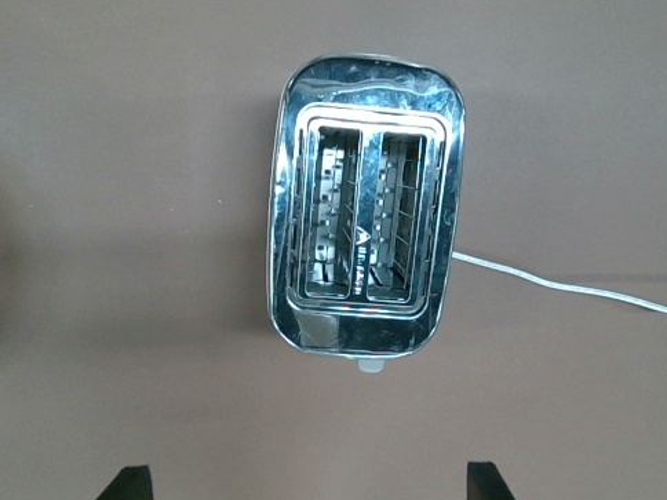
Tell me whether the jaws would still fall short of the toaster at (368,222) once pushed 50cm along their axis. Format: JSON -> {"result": false}
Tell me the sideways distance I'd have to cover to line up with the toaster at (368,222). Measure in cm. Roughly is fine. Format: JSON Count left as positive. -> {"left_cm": -3}
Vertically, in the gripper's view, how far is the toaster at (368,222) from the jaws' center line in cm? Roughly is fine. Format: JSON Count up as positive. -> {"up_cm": 7}
